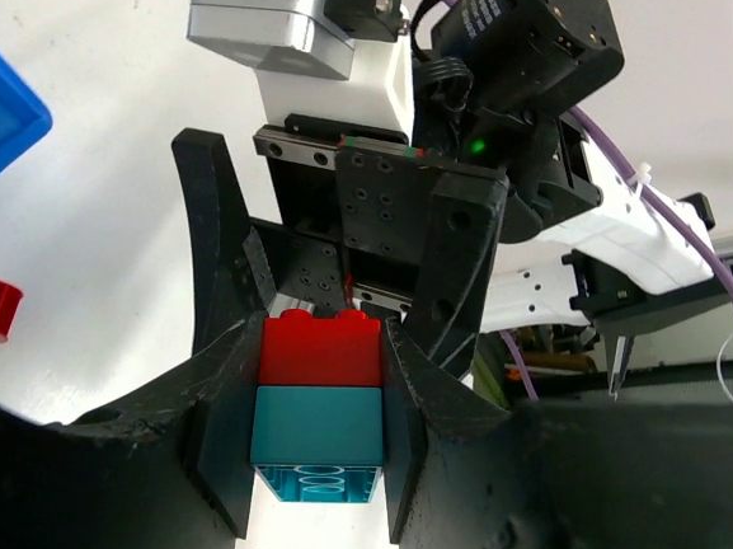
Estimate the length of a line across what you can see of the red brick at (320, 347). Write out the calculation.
Actual size ≈ 1.9 cm
Opposite edges: (320, 386), (321, 318)
Size in the image = sqrt((321 - 320)^2 + (386 - 318)^2) = 68 px
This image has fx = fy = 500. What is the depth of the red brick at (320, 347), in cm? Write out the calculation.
Distance = focal length * actual size / size in the image = 500 * 1.9 / 68 = 14.0 cm
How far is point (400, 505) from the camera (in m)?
0.094
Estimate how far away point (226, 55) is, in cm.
16.1
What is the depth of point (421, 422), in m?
0.076
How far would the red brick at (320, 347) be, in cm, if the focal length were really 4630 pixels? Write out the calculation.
Distance = focal length * actual size / size in the image = 4630 * 1.9 / 68 = 129.4 cm
